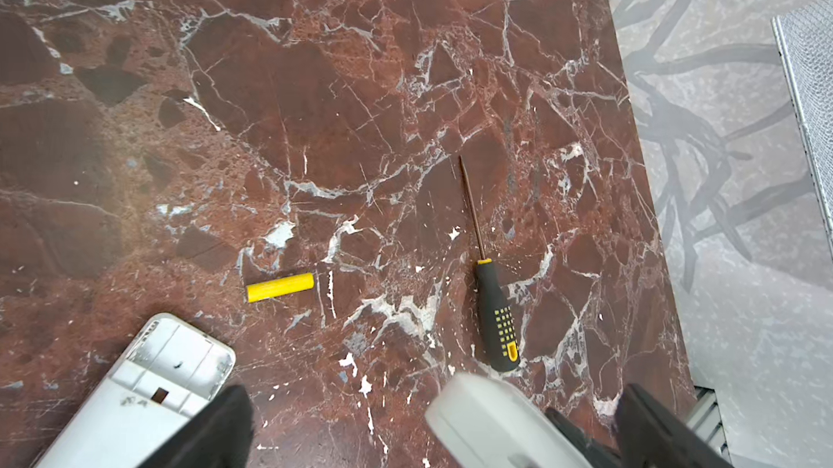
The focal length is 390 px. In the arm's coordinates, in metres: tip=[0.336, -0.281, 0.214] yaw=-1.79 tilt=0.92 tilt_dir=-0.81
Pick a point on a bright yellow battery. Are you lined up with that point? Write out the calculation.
Bright yellow battery: at (298, 283)
Going straight down, the gripper lands at: (243, 342)
Offset right in the image ≈ 0.029 m
Offset up in the image ≈ 0.034 m
Image right, in the arm's axes = (cos(yaw), sin(yaw)) = (cos(-1.79), sin(-1.79)) = (-0.217, -0.976)
Image up, in the arm's axes = (-sin(yaw), cos(yaw)) = (0.976, -0.217)
Move = offset right × image right + offset up × image up = 0.029 × (-0.217, -0.976) + 0.034 × (0.976, -0.217) = (0.027, -0.036) m
Goal = tip + move = (0.336, -0.281) + (0.027, -0.036) = (0.363, -0.317) m
Length of the move = √(0.027² + (-0.036)²) = 0.045 m
Lined up (within 0.02 m)? 0.045 ≥ 0.02, so no
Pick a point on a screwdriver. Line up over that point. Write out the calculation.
Screwdriver: at (495, 316)
Going straight down, the gripper lands at: (243, 342)
Offset right in the image ≈ 0.202 m
Offset up in the image ≈ 0.008 m
Image right, in the arm's axes = (cos(yaw), sin(yaw)) = (cos(-1.79), sin(-1.79)) = (-0.217, -0.976)
Image up, in the arm's axes = (-sin(yaw), cos(yaw)) = (0.976, -0.217)
Move = offset right × image right + offset up × image up = 0.202 × (-0.217, -0.976) + 0.008 × (0.976, -0.217) = (-0.036, -0.199) m
Goal = tip + move = (0.336, -0.281) + (-0.036, -0.199) = (0.300, -0.480) m
Length of the move = √((-0.036)² + (-0.199)²) = 0.202 m
Lined up to begin with (within 0.02 m)? 0.202 ≥ 0.02, so no
